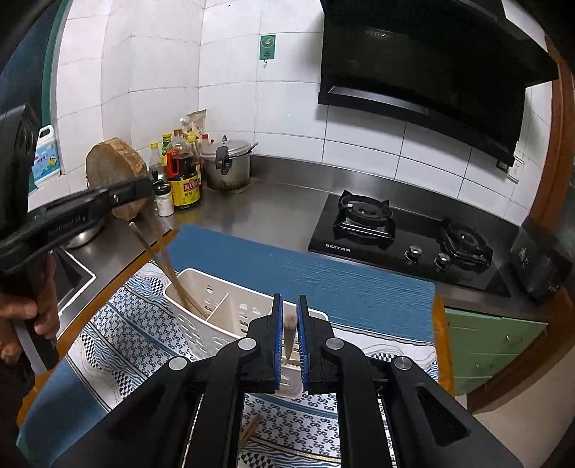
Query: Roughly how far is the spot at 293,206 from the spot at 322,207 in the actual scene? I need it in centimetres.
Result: 11.3 centimetres.
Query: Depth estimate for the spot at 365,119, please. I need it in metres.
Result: 0.786 metres.
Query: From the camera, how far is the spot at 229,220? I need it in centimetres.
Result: 71.5 centimetres.
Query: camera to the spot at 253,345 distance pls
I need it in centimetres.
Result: 7.6 centimetres.
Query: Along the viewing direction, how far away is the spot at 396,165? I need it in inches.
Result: 33.0 inches.
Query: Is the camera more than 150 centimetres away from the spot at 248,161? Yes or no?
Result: No.
